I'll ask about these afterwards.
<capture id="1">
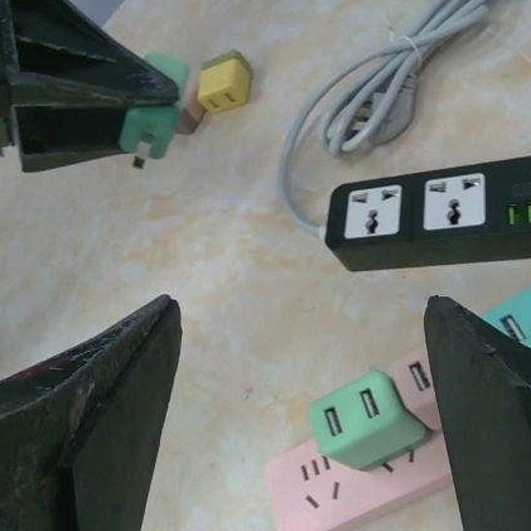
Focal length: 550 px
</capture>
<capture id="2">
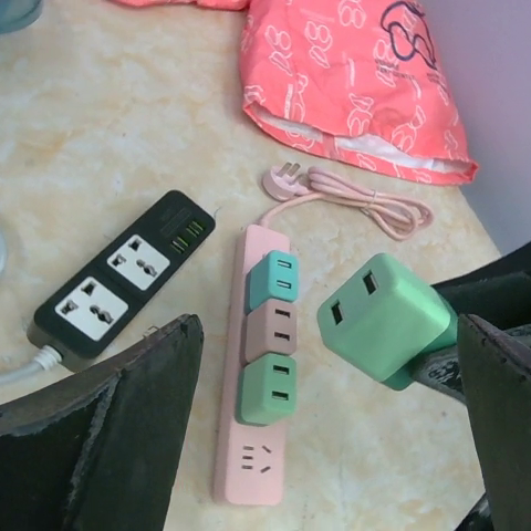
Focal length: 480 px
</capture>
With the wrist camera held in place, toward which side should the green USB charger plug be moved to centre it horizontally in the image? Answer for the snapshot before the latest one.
left
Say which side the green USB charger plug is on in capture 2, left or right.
right
